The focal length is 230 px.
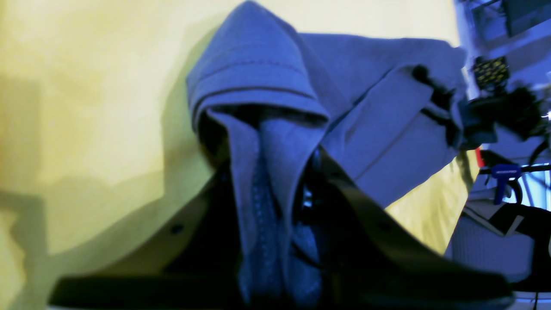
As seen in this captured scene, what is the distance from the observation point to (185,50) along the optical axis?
0.399 feet

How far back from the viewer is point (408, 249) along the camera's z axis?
59 millimetres

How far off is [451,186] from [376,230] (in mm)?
406

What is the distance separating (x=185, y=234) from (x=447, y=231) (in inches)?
16.14

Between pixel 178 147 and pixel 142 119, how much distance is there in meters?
0.02

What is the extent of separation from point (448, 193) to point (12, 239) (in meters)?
0.46

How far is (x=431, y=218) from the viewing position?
0.32 metres

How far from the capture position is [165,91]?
0.11m

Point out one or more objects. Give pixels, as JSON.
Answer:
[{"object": "T-shirt", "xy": [378, 85]}]

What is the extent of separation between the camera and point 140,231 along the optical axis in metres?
0.10

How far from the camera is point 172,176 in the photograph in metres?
0.11

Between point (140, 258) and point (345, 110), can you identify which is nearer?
point (140, 258)

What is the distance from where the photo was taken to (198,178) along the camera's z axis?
119 millimetres

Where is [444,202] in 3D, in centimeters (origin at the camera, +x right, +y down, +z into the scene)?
(25.2, 6.9, 35.5)

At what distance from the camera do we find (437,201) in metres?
0.34

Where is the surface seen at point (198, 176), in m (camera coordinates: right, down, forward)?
(-0.042, 0.010, 0.119)

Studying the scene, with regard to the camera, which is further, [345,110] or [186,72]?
[345,110]

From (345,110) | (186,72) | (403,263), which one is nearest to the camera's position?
(403,263)
